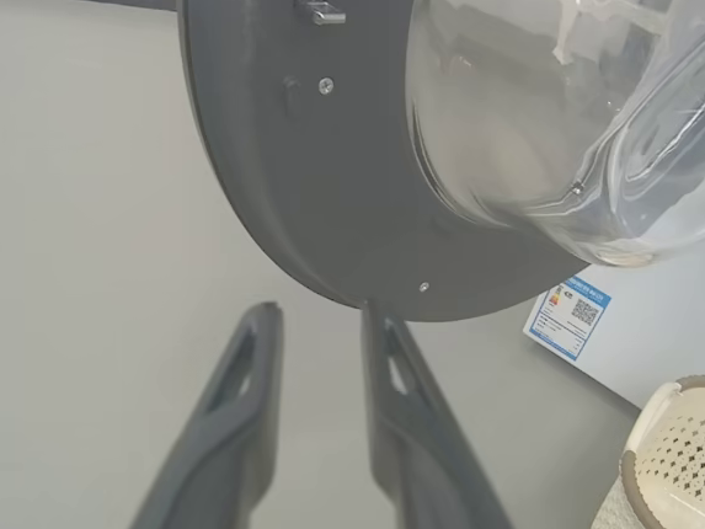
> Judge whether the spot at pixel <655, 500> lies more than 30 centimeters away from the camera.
Yes.
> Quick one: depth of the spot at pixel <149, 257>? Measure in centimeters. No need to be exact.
Approximately 77 centimeters.
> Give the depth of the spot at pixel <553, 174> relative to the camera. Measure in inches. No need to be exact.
Approximately 11 inches.
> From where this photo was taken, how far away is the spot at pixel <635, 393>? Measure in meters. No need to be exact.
Approximately 0.68 meters.
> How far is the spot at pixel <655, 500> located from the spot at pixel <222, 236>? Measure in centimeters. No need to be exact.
Approximately 59 centimeters.
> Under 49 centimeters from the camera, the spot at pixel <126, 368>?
No.
